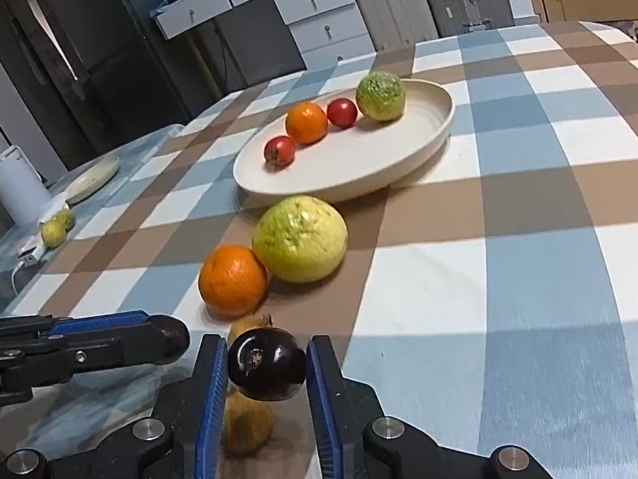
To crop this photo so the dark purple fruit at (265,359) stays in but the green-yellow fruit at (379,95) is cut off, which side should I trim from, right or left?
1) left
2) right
2) right
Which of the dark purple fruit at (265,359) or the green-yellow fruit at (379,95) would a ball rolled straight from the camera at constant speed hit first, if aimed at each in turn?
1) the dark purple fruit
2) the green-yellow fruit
1) the dark purple fruit
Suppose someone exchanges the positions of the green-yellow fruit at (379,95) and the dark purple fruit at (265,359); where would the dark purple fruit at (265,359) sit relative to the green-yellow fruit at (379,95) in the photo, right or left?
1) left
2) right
2) right
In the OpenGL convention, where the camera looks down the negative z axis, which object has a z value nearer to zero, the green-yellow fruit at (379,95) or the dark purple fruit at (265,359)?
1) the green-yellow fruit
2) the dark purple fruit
2) the dark purple fruit
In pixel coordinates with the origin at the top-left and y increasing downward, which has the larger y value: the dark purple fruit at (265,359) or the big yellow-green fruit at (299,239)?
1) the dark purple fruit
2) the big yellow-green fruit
1) the dark purple fruit
